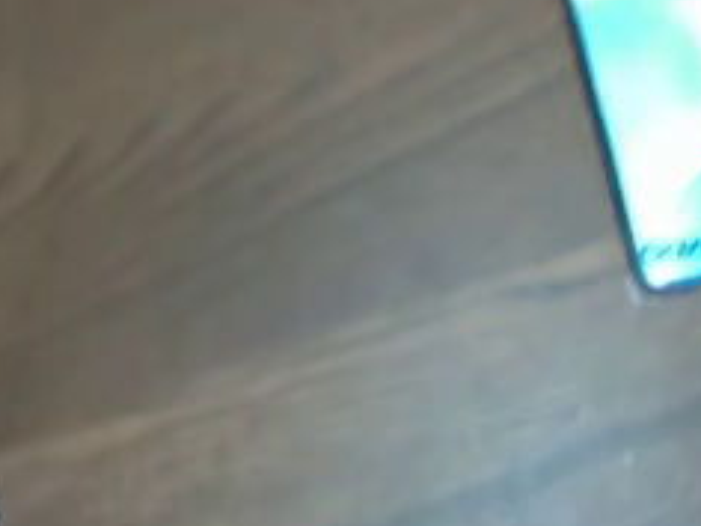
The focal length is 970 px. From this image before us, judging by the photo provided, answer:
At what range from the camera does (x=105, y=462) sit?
14.69 inches

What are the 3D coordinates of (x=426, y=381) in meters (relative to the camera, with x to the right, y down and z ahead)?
(0.030, 0.045, 0.373)

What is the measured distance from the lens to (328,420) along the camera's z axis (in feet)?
1.218

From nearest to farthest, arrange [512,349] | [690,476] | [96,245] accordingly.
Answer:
[690,476]
[512,349]
[96,245]

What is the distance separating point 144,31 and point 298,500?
0.222m

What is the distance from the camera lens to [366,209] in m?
0.402

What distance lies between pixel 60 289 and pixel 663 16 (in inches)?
11.13

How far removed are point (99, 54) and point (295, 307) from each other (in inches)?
6.02

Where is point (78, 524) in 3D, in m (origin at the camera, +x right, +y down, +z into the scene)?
(-0.095, 0.092, 0.365)

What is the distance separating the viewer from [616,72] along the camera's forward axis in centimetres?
40.9

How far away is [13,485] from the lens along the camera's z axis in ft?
1.222

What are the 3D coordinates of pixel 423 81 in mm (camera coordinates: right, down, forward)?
(33, -81, 424)

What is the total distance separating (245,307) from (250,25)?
13.6cm

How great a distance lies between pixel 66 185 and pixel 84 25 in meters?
0.082

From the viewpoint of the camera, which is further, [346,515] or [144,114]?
[144,114]

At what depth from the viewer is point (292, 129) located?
1.376 feet

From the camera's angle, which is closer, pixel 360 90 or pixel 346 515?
pixel 346 515

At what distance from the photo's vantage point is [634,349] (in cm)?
37.1

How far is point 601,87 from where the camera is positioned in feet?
1.334

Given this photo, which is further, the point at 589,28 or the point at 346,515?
the point at 589,28

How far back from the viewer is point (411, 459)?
0.363 meters

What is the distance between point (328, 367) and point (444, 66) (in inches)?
5.68

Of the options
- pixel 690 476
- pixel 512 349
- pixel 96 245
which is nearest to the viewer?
pixel 690 476
